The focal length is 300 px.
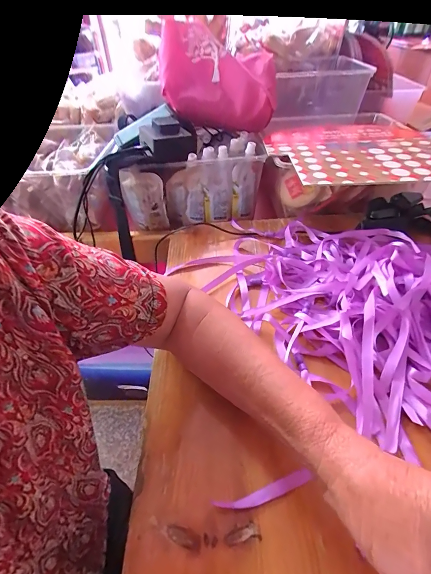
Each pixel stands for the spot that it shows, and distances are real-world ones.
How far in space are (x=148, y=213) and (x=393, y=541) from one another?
22.78 inches

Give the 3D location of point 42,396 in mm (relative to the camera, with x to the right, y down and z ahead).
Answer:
(-128, 81, 225)

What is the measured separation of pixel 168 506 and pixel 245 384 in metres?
0.12

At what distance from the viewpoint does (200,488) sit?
0.819 ft

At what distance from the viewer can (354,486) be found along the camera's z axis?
0.16 m

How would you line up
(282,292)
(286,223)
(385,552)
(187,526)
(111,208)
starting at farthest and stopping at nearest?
(111,208), (286,223), (282,292), (187,526), (385,552)

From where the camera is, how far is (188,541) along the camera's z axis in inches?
8.92

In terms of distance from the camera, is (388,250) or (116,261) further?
(388,250)

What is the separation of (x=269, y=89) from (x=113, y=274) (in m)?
0.55

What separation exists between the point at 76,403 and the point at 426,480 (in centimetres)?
23.2

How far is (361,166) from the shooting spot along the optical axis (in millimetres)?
479

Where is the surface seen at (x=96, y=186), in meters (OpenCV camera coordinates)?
(-0.233, -0.196, 0.596)

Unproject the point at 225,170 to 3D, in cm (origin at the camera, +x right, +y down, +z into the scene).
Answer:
(1.8, -21.8, 56.7)

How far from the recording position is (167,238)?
22.60 inches

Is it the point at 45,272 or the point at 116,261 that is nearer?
the point at 45,272

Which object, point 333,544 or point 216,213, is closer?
point 333,544

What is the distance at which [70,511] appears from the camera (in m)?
0.28

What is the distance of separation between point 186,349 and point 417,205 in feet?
1.59

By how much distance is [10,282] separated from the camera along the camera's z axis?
0.18 m

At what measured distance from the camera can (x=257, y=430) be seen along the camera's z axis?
274mm

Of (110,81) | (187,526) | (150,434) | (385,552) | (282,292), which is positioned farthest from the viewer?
(110,81)

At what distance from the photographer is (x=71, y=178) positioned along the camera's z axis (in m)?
0.56

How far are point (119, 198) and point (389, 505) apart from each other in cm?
54.7
